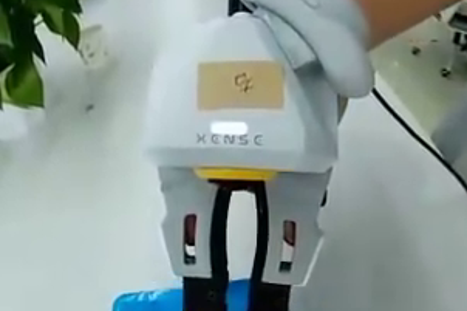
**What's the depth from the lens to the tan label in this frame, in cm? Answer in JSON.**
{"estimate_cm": 9}

